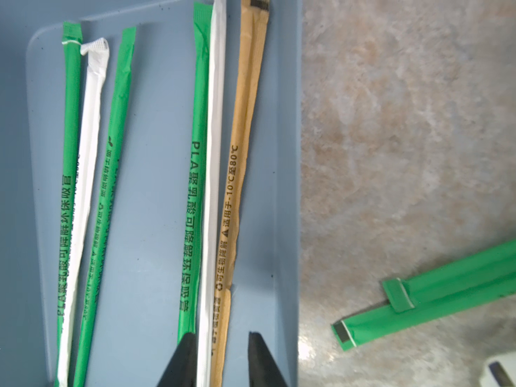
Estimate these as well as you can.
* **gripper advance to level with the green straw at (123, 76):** 3.7 in
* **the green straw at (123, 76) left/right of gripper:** left
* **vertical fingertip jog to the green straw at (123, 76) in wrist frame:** 3.6 in up
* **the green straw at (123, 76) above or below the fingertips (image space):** above
